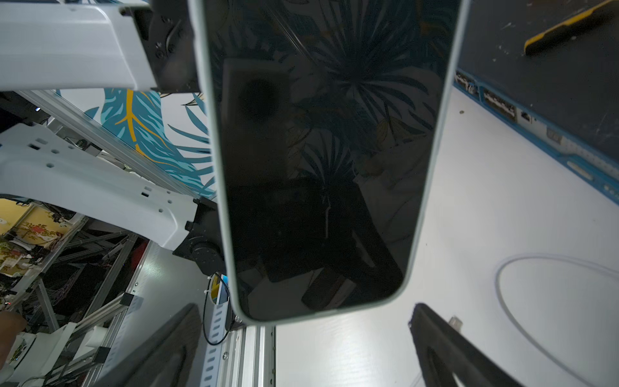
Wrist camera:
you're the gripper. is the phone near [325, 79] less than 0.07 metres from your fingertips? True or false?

false

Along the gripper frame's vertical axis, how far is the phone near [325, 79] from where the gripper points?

up: 0.087 metres

